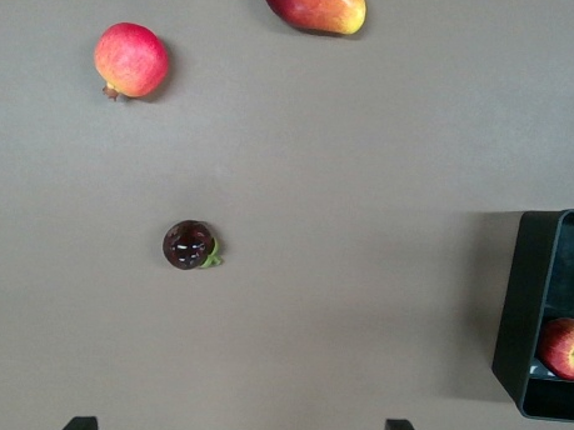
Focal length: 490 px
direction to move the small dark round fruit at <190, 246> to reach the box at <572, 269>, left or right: right
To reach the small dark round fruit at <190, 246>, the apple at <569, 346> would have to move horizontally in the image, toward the left.
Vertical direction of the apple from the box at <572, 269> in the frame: down
